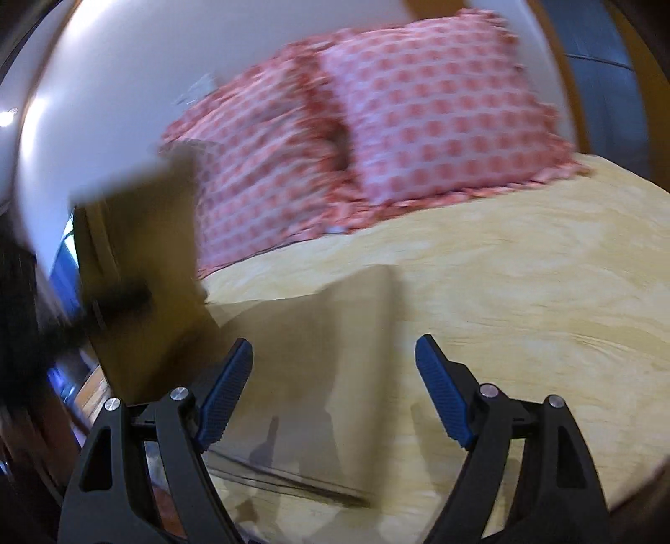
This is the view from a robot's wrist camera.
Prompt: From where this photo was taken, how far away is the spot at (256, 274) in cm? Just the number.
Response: 41.0

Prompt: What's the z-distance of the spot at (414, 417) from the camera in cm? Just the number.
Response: 11.1

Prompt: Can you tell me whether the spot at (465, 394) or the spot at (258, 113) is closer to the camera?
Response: spot at (465, 394)

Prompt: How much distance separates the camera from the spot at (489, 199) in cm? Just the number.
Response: 32.1

